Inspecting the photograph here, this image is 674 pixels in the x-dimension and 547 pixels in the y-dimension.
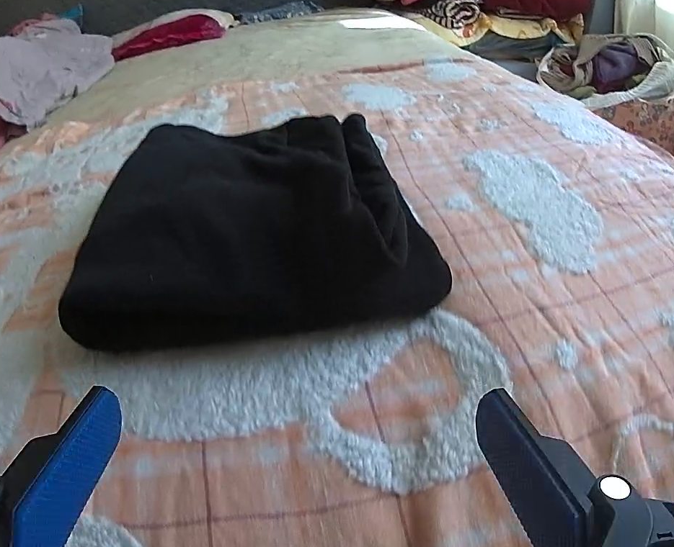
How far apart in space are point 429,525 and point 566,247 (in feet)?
0.655

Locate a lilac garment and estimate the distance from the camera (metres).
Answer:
(34, 69), 0.869 metres

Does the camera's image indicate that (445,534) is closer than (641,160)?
Yes

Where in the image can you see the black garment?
[251, 238]

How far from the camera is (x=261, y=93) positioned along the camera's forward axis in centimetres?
64.8

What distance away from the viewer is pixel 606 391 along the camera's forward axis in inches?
7.26

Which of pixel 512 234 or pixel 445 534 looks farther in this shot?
pixel 512 234

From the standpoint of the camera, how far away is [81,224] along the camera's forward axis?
0.364m

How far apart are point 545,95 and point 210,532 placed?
64.2cm

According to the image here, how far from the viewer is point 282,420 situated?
0.196m

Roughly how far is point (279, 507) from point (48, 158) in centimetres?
62.0

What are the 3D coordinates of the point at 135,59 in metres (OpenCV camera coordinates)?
(-0.705, -0.770, 1.327)

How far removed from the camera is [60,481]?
0.070m

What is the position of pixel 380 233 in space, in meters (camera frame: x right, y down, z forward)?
(0.020, -0.018, 0.204)

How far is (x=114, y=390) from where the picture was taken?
0.677ft

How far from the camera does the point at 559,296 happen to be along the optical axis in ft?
0.774

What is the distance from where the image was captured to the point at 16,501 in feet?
0.183

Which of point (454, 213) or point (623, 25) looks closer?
point (454, 213)

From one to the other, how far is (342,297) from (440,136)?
29.0 centimetres
